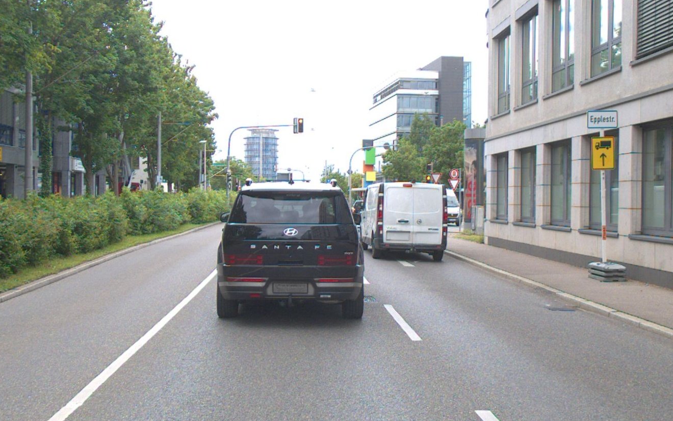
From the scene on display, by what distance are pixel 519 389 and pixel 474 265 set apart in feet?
42.8

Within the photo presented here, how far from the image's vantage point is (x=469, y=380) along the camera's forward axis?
7.25 metres

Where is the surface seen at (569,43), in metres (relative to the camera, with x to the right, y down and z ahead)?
(5.60, -3.83, 19.93)

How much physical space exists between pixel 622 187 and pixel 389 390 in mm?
11407

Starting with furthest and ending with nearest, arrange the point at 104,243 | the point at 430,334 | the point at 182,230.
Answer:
the point at 182,230 > the point at 104,243 > the point at 430,334

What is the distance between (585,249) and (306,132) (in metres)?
36.7

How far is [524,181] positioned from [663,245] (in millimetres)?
9333

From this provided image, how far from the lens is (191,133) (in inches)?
3015

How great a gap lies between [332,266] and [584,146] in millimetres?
10576

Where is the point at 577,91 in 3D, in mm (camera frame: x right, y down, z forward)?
(5468, -2571, 18769)

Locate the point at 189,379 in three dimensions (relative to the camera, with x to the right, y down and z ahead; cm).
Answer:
(-128, 140, 715)

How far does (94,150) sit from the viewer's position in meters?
44.8

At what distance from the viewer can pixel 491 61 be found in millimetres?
26661

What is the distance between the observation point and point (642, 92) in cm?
1540

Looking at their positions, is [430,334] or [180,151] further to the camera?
[180,151]

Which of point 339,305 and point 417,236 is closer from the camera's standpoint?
point 339,305

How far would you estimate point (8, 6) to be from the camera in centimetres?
2720

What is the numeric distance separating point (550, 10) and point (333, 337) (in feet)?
47.2

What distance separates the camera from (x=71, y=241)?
1926 cm

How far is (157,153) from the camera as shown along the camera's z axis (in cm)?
6870

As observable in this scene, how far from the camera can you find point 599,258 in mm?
17408

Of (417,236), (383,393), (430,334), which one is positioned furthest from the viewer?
(417,236)

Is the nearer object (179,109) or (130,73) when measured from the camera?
(130,73)
